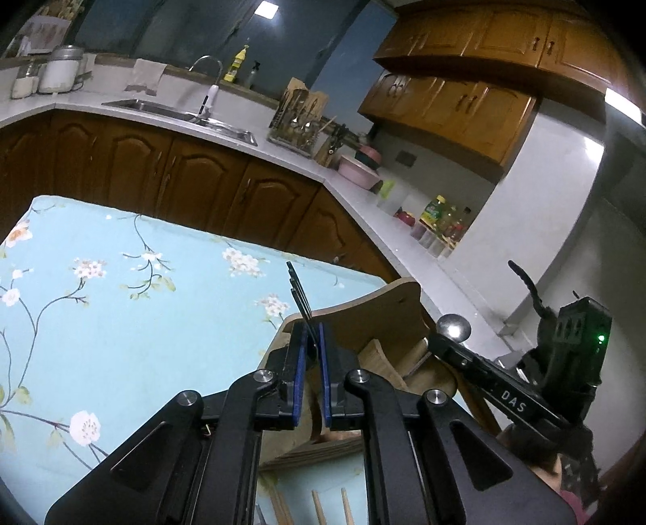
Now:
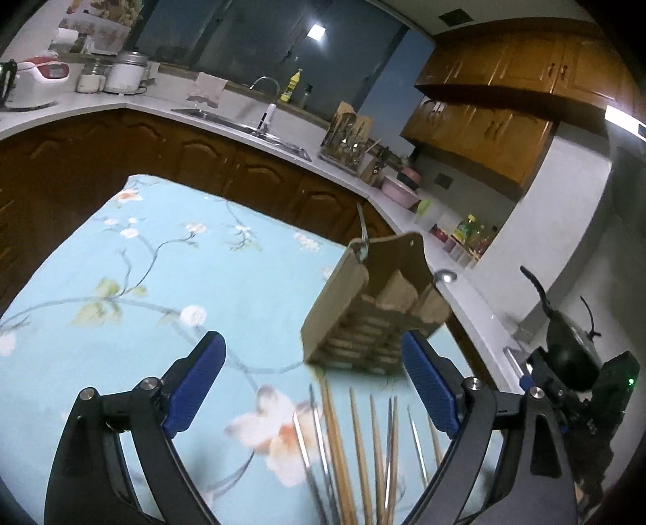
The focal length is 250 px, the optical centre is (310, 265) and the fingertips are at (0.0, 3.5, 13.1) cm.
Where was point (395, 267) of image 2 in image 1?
[372, 337]
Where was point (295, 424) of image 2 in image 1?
out of view
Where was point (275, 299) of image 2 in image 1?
[192, 372]
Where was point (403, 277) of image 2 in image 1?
[383, 350]
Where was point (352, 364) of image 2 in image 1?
[314, 460]
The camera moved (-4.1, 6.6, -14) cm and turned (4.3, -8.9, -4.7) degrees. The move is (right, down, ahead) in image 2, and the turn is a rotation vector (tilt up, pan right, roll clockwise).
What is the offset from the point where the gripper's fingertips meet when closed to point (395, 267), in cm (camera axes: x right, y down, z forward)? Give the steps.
In image 1: (372, 337)
Lens distortion: small
With the camera's turn undone = (372, 337) rotated by (-4.3, 8.9, 4.7) degrees = (410, 369)
Shift in y = 369 - 267 = 102 px
Pixels from centre = 369 - 265 = 104 px
Depth = (focal length × move down - pixels from centre × move ahead) / shift = (250 × 6.6 - 104 × (-14)) / 102 = (1650 - (-1456)) / 102 = 3106 / 102 = 30.5 cm
Right of the camera ≈ 10.8 cm
Down from the camera ≈ 0.3 cm
Offset = (right, down, depth) - fingertips = (10.8, 0.3, 30.5) - (0.0, 3.5, 13.1) = (10.8, -3.2, 17.4) cm
Between the fingers? no
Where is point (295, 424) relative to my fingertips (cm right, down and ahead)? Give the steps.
In image 1: out of view, so can't triangulate
Depth by eye ≈ 21.4 cm
Right of the camera ≈ -1.5 cm
Down from the camera ≈ 16.0 cm
Offset = (right, down, depth) - fingertips = (-1.5, 16.0, 21.4) - (0.0, 3.5, 13.1) = (-1.5, 12.5, 8.3) cm
Between the fingers? no
